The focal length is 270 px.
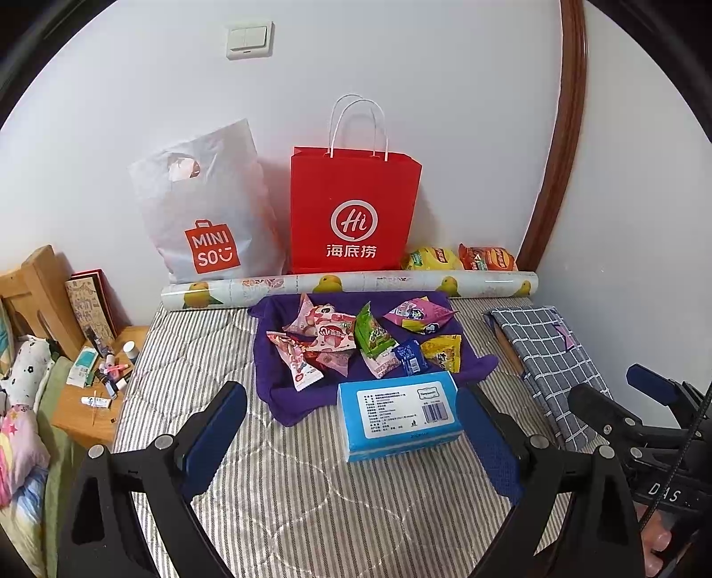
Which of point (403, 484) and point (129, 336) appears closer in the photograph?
point (403, 484)

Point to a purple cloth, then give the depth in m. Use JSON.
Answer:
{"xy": [276, 383], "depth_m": 0.344}

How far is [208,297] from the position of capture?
1.485 ft

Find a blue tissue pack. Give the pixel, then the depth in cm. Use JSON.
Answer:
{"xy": [398, 414], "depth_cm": 30.4}

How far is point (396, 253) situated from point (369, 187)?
151 millimetres

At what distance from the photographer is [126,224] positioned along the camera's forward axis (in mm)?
470

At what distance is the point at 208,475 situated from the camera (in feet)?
0.23

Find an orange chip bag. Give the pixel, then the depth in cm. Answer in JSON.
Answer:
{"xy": [487, 257], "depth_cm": 65.8}

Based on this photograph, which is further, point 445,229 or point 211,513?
point 445,229

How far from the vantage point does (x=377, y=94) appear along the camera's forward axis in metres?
0.42

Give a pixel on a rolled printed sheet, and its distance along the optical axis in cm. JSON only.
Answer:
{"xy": [347, 284], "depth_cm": 50.1}

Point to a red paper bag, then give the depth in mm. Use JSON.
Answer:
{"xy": [354, 210], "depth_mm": 462}

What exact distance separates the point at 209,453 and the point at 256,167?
0.45 meters

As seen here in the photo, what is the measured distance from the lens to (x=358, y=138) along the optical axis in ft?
1.58

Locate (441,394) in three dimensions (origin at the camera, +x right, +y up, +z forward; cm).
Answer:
(11.6, -11.0, 32.8)

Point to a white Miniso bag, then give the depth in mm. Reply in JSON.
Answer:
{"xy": [205, 217], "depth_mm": 387}

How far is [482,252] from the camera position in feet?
2.17

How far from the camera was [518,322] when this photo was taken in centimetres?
49.9

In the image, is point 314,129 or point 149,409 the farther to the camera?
point 314,129

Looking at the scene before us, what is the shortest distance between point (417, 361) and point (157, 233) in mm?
510

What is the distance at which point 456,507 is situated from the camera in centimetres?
26.1

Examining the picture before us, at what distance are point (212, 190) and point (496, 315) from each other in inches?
22.25

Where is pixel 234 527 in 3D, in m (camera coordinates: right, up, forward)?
(-0.135, -0.252, 0.218)
